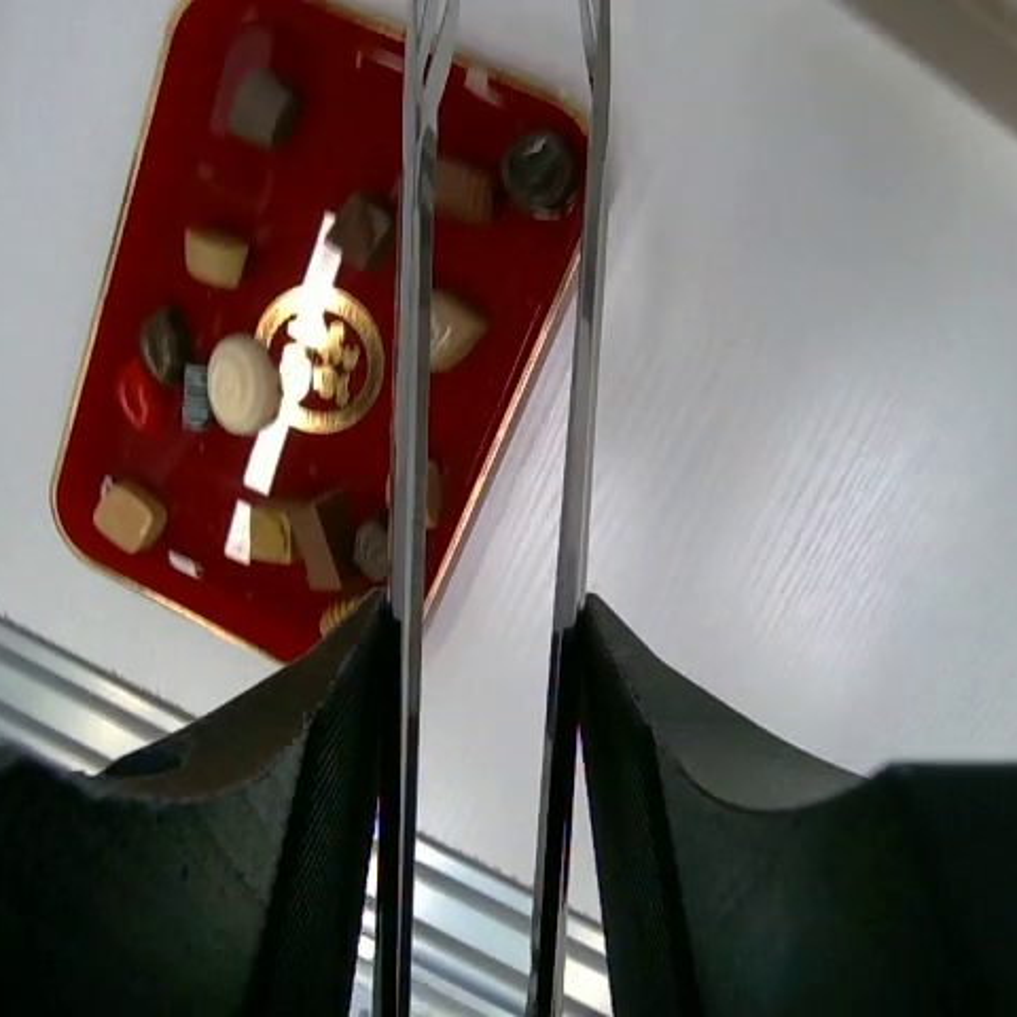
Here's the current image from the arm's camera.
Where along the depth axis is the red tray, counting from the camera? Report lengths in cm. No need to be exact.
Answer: The image puts the red tray at a depth of 32 cm.
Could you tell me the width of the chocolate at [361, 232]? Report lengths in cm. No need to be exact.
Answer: The breadth of the chocolate at [361, 232] is about 2 cm.
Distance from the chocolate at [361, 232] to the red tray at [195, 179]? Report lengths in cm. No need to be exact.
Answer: Going straight from the red tray at [195, 179] to the chocolate at [361, 232] covers 8 cm.
